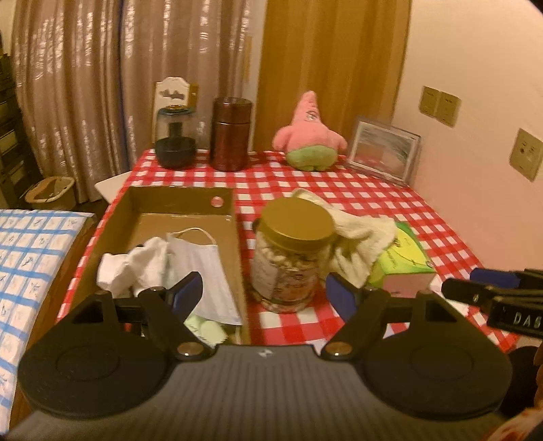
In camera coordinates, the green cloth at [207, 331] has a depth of 26.7 centimeters.
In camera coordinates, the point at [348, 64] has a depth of 68.5 centimeters.
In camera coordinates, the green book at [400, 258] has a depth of 32.4 centimeters.
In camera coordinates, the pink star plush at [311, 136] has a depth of 66.8 centimeters.
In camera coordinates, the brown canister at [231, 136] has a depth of 63.9 centimeters.
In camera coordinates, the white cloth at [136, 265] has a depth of 27.0 centimeters.
